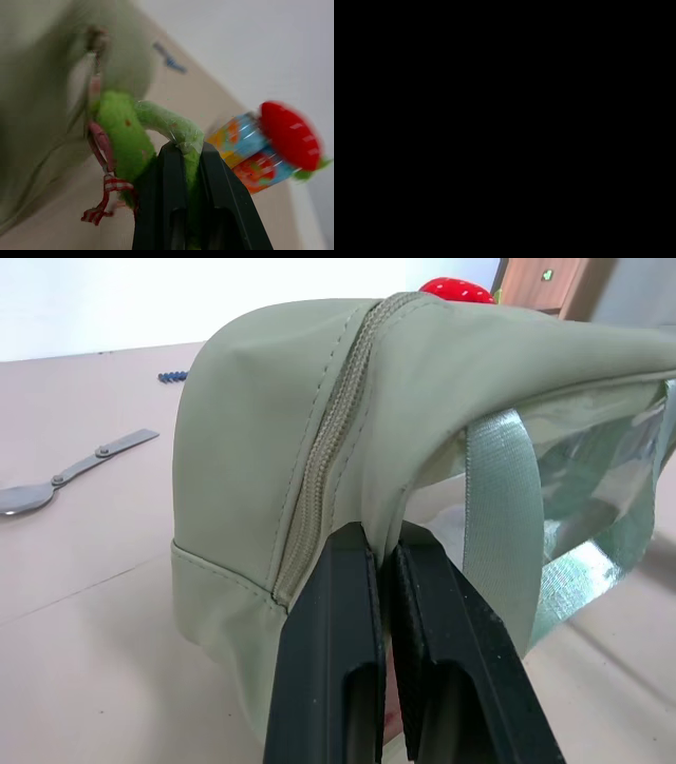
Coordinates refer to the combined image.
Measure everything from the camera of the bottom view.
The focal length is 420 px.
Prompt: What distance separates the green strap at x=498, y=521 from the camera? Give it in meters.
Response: 0.101 m.

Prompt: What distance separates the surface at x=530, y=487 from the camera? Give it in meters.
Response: 0.098 m.

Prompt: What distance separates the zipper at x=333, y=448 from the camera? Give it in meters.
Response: 0.106 m.

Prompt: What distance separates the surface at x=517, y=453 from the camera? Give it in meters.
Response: 0.096 m.

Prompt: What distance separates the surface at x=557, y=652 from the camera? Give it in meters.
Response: 0.242 m.

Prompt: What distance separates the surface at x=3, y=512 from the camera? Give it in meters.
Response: 0.262 m.

